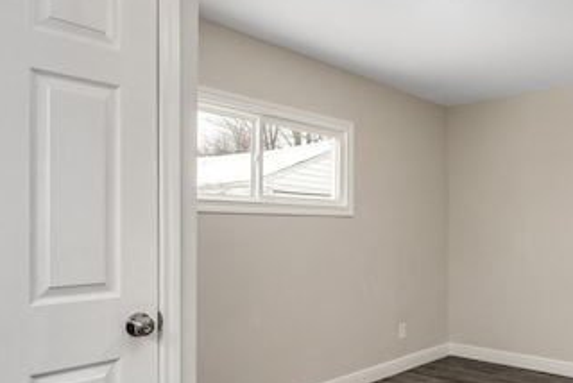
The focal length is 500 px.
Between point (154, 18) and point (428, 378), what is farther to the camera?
point (428, 378)

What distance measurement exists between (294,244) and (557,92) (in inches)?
104

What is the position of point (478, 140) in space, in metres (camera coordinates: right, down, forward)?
(1.86, -0.49, 4.58)

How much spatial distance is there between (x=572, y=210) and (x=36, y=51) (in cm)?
388

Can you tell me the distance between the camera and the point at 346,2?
2821 millimetres

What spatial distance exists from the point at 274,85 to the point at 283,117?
0.22m

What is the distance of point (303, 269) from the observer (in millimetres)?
3575

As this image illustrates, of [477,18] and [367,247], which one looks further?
[367,247]

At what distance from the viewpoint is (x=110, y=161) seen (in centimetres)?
161

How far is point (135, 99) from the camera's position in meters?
1.66

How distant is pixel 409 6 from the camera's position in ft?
9.17

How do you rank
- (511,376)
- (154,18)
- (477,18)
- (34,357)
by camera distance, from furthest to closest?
(511,376)
(477,18)
(154,18)
(34,357)

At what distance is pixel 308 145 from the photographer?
12.4 feet

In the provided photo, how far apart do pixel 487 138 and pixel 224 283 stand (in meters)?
2.86

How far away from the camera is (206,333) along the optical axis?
3046 mm

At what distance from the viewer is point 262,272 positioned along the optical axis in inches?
132

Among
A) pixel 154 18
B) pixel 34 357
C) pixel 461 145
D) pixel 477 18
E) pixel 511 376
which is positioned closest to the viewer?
pixel 34 357

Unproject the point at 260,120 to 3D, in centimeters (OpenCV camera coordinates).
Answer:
(-14, -46, 344)

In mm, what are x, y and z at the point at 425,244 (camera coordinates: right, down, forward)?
(1325, 501, 4526)

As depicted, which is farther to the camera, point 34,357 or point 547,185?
point 547,185

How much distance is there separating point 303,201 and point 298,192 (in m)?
0.09

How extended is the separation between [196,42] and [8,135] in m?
0.65

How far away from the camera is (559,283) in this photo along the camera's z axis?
12.7ft
